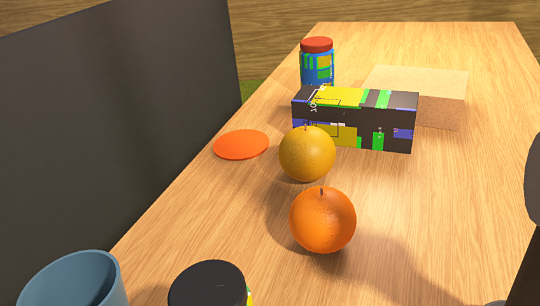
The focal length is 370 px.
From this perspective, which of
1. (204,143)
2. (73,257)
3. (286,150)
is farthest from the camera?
(204,143)

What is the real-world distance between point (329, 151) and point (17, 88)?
0.577 m

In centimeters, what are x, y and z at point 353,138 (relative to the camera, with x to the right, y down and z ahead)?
(13.4, -2.3, 59.8)

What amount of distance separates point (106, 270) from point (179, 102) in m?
0.868

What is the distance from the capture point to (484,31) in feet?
3.400

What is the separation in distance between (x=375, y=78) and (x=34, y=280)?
599 mm

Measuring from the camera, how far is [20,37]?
26.48 inches

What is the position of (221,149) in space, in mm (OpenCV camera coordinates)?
(-82, -6, 633)

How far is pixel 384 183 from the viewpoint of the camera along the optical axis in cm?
52.5

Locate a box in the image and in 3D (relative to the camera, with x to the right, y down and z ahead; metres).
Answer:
(432, 88), at (0.274, -0.108, 0.632)

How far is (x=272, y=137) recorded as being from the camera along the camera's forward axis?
0.660 m

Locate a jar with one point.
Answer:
[316, 61]

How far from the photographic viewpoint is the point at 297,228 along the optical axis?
0.403 m

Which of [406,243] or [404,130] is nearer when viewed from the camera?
[406,243]

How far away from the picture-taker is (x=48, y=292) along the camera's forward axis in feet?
1.063

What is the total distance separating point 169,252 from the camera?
45.2 centimetres

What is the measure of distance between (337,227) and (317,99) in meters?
0.264

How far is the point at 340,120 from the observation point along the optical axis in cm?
59.0

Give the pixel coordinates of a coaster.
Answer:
(241,145)
